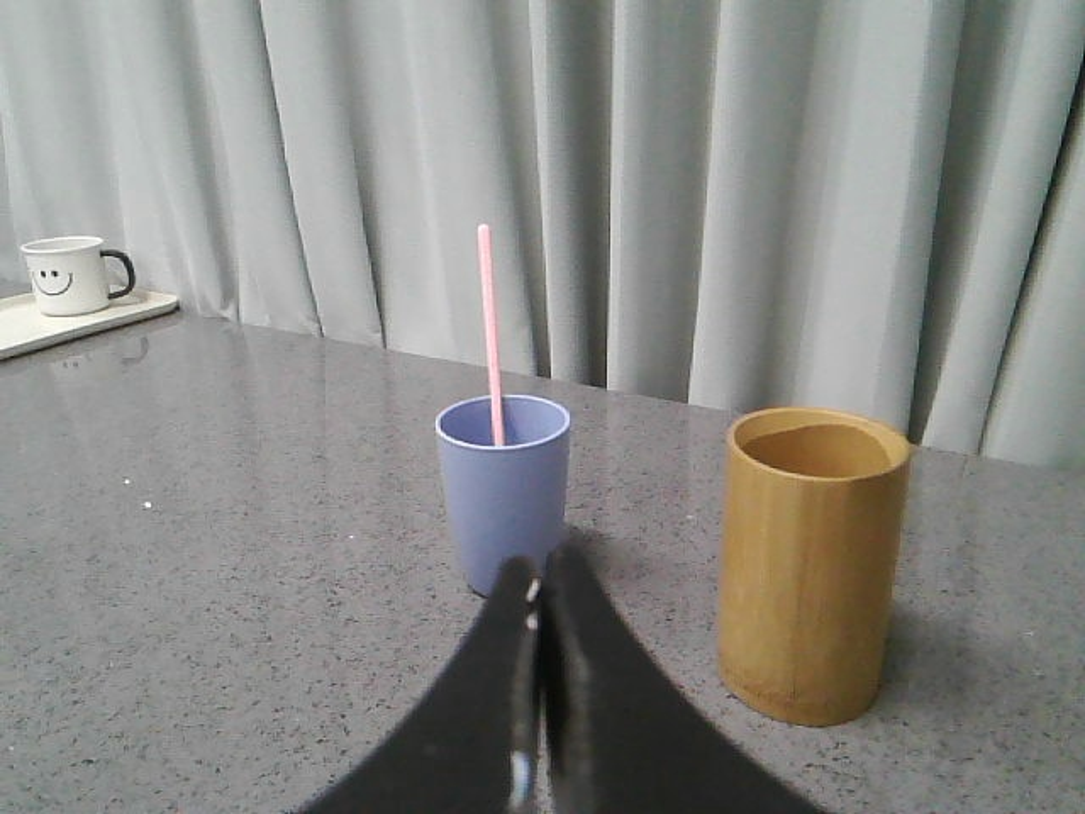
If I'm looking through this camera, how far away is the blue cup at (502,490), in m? 0.450
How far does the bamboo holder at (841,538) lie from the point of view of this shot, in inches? 14.0
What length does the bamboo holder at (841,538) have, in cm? 14.8
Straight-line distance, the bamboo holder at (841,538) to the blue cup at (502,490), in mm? 176
